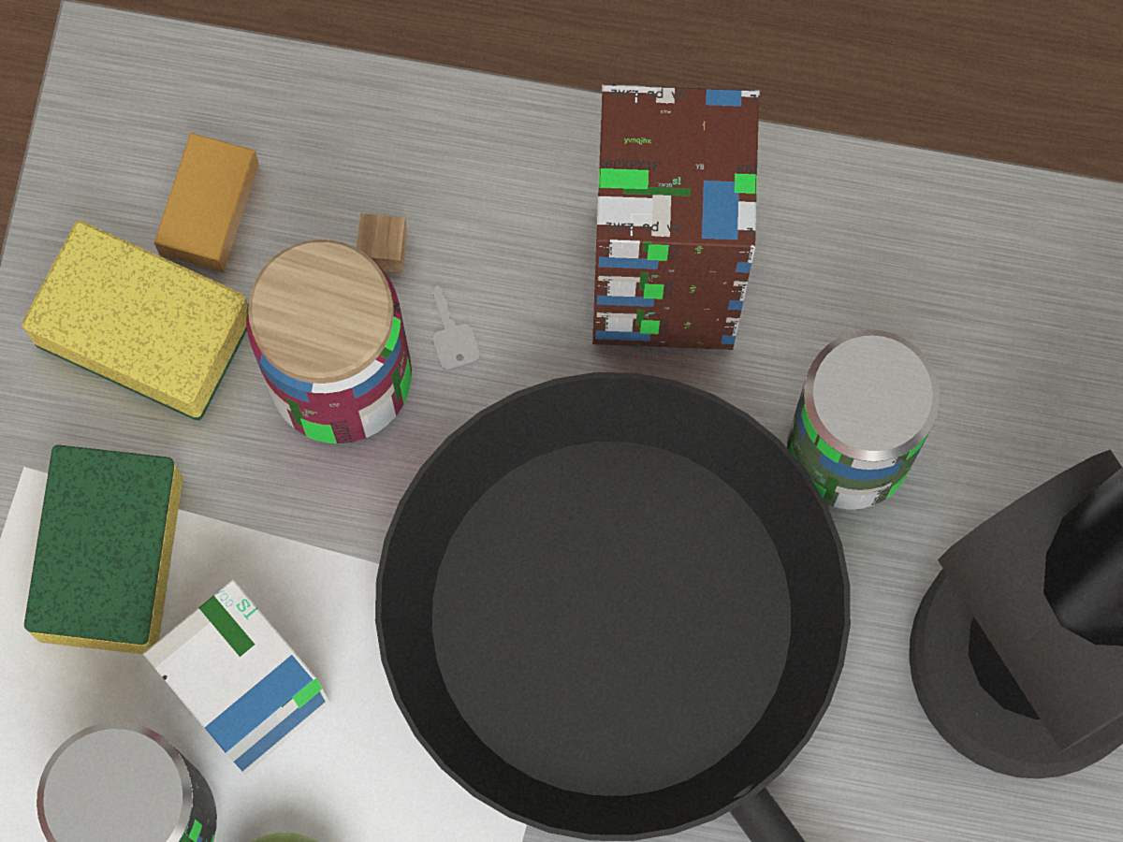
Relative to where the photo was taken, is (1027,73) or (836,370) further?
(1027,73)

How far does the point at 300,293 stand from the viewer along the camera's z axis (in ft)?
4.64

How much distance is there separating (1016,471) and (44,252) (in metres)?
0.53

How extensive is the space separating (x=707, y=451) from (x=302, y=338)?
0.771 feet

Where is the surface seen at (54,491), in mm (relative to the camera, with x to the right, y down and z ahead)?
(-258, 36, 1486)

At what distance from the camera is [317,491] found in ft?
5.01

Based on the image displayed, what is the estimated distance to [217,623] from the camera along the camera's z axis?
4.650ft

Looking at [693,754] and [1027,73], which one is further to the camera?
[1027,73]

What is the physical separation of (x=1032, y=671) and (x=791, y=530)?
0.712ft

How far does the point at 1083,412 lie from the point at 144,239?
1.666ft

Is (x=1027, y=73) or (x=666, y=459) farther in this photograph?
(x=1027, y=73)

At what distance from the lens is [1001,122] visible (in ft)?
8.14

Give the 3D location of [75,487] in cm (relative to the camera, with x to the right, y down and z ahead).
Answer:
(-24.8, 3.4, 148.6)

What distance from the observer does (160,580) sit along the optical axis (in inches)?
58.65

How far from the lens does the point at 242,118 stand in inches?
62.06

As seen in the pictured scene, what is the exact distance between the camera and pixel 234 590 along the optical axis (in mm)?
1421

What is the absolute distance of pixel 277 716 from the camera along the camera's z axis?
1422mm
